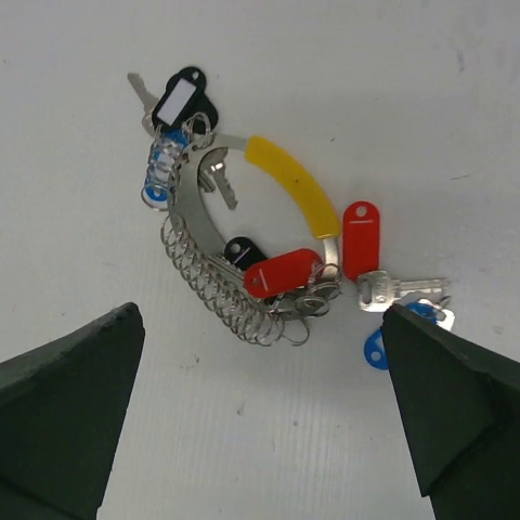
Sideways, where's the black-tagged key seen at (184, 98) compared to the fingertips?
0.054 m to the left
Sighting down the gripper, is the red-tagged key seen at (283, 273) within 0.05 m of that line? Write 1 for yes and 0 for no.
0
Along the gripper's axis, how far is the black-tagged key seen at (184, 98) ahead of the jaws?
0.181 m
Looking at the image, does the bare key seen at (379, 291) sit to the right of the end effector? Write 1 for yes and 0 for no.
1
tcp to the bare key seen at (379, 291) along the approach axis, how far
0.065 m
